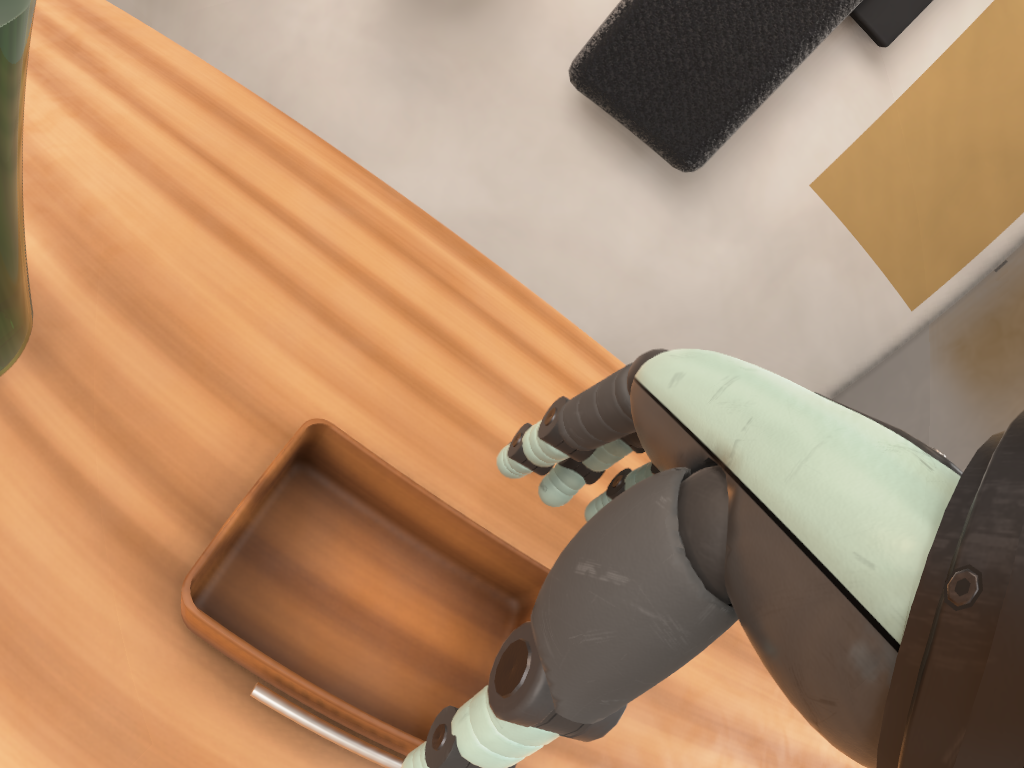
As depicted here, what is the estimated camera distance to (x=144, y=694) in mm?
142

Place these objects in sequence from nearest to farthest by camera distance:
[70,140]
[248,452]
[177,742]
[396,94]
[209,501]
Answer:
[177,742]
[209,501]
[248,452]
[70,140]
[396,94]

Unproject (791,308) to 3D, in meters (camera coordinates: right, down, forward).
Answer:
(0.612, -0.165, 1.049)

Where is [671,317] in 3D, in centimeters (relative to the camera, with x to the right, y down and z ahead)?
(35.8, -14.9, 115.4)

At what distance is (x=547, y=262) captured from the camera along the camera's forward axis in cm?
116.3

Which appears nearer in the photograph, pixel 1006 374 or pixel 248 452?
pixel 248 452

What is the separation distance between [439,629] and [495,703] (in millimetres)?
150

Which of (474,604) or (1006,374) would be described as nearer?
(474,604)

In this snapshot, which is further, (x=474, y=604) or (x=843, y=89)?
(x=843, y=89)

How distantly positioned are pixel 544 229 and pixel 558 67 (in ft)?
1.155

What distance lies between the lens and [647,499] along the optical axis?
7.7 cm

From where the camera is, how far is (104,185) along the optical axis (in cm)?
25.1

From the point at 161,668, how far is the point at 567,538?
0.230 metres

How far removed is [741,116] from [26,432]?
96.9 cm

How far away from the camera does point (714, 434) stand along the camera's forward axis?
0.261 ft

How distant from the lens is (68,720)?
11.7 centimetres

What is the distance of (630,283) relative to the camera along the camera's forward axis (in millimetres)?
1135

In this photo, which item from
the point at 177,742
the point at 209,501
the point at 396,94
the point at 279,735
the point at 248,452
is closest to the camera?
the point at 177,742

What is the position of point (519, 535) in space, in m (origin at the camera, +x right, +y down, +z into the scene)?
(0.004, 0.085, 0.291)

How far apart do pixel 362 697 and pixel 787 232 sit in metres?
1.083

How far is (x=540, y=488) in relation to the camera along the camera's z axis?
206 mm

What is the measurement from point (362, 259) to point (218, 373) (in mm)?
143

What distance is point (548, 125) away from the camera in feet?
3.199
